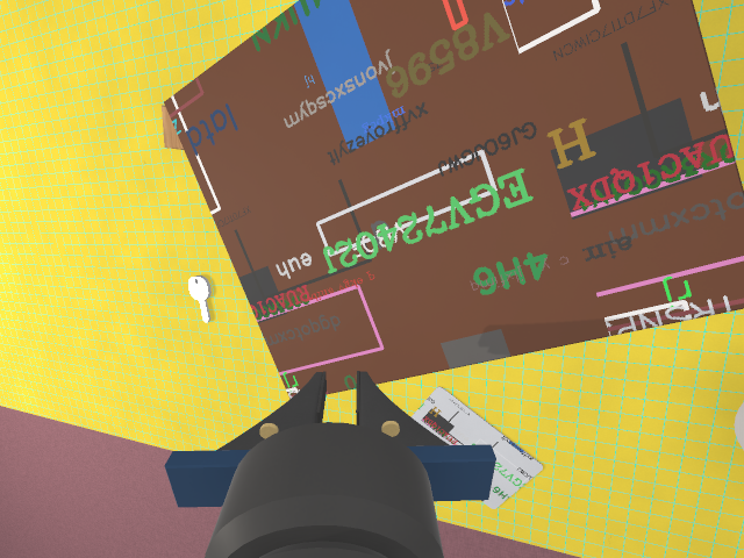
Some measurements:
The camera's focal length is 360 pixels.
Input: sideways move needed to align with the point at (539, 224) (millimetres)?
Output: right 79 mm
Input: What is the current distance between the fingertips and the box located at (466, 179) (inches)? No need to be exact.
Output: approximately 4 in
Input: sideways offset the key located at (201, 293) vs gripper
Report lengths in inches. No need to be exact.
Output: left 5 in
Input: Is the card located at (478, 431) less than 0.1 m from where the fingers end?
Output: no
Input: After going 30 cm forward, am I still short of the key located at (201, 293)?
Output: no
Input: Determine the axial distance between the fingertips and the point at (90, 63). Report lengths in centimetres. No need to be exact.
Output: approximately 22 cm
